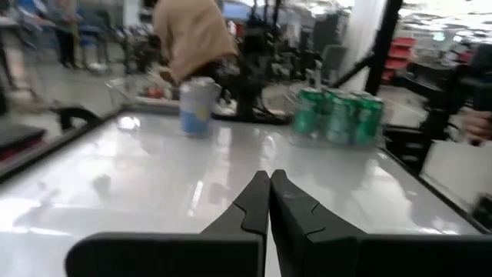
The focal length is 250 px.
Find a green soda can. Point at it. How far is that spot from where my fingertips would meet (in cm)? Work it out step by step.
Where the fingertips would meet: at (270, 184), depth ≈ 11.0 cm
Green soda can: at (346, 101), depth ≈ 61.5 cm
Forward = object depth - fingertip depth = 61.5 - 11.0 = 50.5 cm
Right of the fingertips ≈ 23.4 cm
Down from the fingertips ≈ -11.7 cm
Straight-line distance = √(forward² + right² + down²) = √(50.5² + 23.4² + (-11.7)²) = 56.9 cm
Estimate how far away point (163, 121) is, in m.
0.708
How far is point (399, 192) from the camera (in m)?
0.466
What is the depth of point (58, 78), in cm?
465.4
